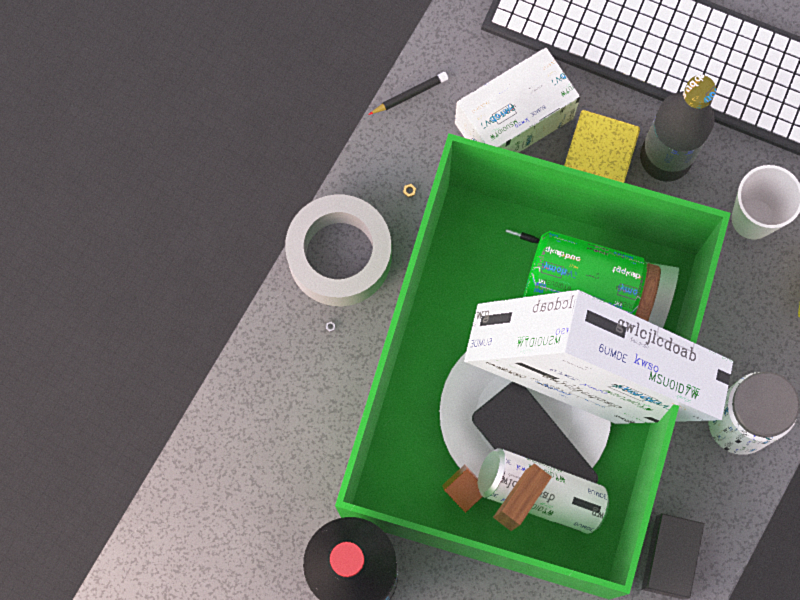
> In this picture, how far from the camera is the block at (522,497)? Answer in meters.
roughly 1.68 meters
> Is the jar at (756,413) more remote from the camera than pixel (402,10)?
no
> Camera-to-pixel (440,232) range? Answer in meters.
roughly 1.88 meters
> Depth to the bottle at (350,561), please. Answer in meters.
roughly 1.50 meters
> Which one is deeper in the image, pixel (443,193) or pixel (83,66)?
pixel (83,66)
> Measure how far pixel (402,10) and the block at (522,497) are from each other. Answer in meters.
roughly 1.20 meters
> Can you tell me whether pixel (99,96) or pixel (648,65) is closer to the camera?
pixel (648,65)
